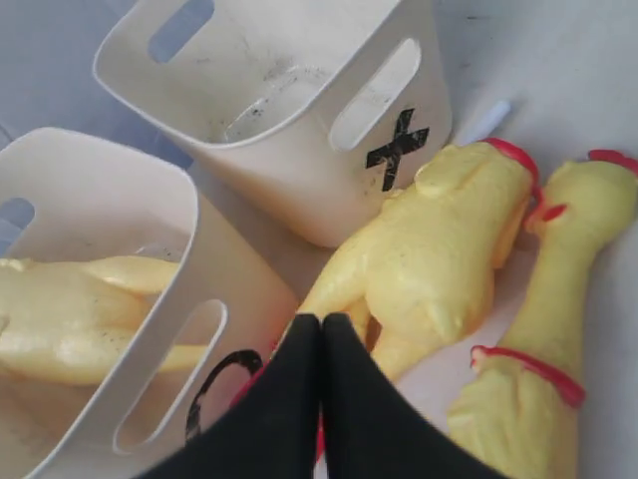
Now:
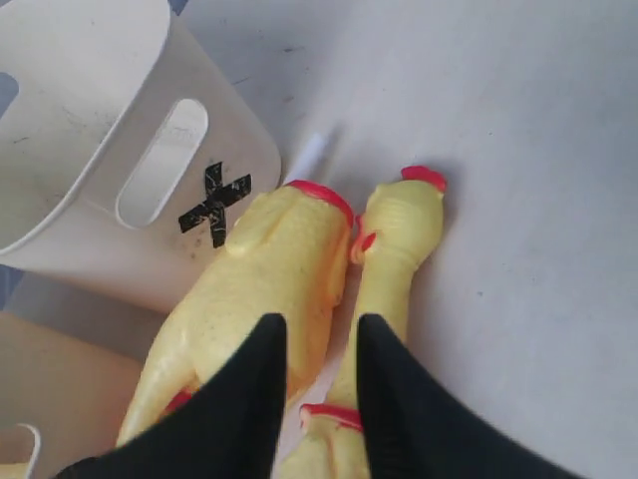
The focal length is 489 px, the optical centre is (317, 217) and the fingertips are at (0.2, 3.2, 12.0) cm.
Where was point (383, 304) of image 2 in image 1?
[568, 273]
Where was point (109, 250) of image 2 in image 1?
[310, 167]
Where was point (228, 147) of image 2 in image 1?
[423, 95]
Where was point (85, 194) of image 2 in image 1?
[315, 108]
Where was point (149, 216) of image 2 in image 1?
[350, 143]
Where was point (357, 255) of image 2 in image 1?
[533, 225]
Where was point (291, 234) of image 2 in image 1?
[486, 186]
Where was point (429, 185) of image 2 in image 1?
[625, 169]
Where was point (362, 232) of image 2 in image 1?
[543, 203]
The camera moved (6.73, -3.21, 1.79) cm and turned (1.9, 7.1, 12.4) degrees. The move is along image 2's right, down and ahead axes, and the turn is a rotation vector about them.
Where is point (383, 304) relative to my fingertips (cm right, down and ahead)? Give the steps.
Match in image 1: (568, 273)
Lens distortion: small
With the camera's turn undone = (568, 273) rotated by (-1.9, -7.1, -12.4) degrees = (504, 240)
Shift in x = 504 − 383 = 121 px
Pixels from centre = 504 − 317 = 187 px
Depth = (focal length × move right − pixels from centre × move ahead) ÷ shift = (489 × 6.73 − 187 × 1.79) ÷ 121 = (3290.97 − 334.73) ÷ 121 = 2956.24 ÷ 121 = 24.4 cm
Right of the camera = (x − centre x) × depth ÷ focal length = (383 − 317) × 24.4 ÷ 489 = 3.3 cm
Down from the camera = (y − centre y) × depth ÷ focal length = (304 − 217) × 24.4 ÷ 489 = 4.3 cm
From the fingertips = (right, down, depth) − fingertips = (3.3, 4.3, 24.4) − (0.2, 3.2, 12.0) = (3.1, 1.1, 12.4) cm
Between the fingers? no
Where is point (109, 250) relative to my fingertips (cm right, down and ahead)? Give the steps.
Match in image 1: (310, 167)
Lens distortion: small
With the camera's turn undone = (310, 167) rotated by (-1.9, -7.1, -12.4) degrees = (241, 192)
Shift in x = 241 − 109 = 132 px
Pixels from centre = 241 − 317 = -76 px
Depth = (focal length × move right − pixels from centre × move ahead) ÷ shift = (489 × 6.73 − (-76) × 1.79) ÷ 132 = (3290.97 − (-136.04)) ÷ 132 = 3427.01 ÷ 132 = 26.0 cm
Right of the camera = (x − centre x) × depth ÷ focal length = (109 − 317) × 26.0 ÷ 489 = -11.1 cm
Down from the camera = (y − centre y) × depth ÷ focal length = (250 − 217) × 26.0 ÷ 489 = 1.8 cm
From the fingertips = (right, down, depth) − fingertips = (-11.1, 1.8, 26.0) − (0.2, 3.2, 12.0) = (-11.3, -1.4, 14.0) cm
Between the fingers? no
